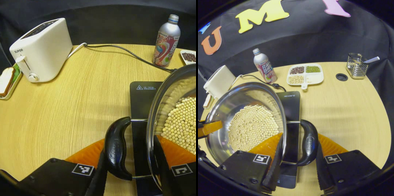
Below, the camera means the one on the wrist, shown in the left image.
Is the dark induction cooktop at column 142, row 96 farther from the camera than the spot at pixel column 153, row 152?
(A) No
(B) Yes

(B)

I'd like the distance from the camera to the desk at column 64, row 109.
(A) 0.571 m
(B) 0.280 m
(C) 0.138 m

(B)

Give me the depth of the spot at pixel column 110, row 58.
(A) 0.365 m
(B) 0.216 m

(A)

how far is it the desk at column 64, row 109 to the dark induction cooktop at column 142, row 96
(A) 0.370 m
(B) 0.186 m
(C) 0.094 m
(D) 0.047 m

(B)

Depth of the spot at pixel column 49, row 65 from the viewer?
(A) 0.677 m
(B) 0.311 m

(B)

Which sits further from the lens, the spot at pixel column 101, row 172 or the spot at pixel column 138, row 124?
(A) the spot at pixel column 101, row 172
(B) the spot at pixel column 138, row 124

(B)

